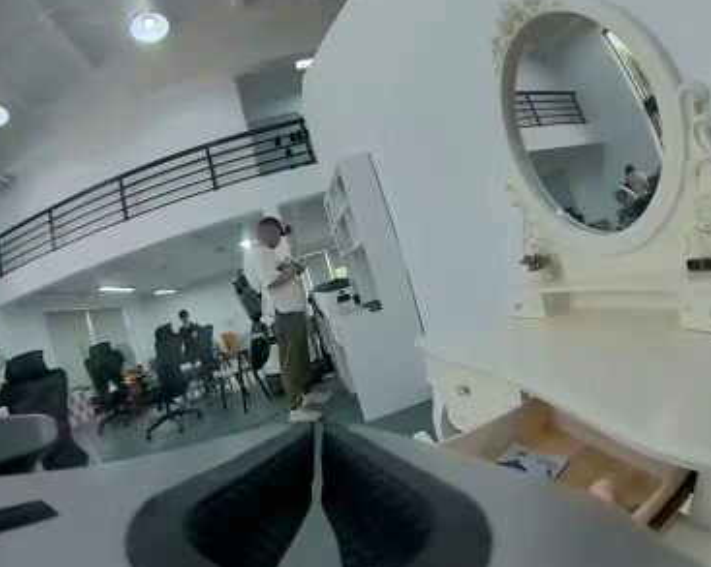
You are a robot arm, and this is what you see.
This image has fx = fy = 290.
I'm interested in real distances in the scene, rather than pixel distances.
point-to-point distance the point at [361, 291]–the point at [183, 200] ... 10 feet
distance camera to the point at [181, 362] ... 10 feet
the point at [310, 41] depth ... 14 feet
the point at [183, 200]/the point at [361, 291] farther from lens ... the point at [183, 200]
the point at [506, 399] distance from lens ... 2 feet
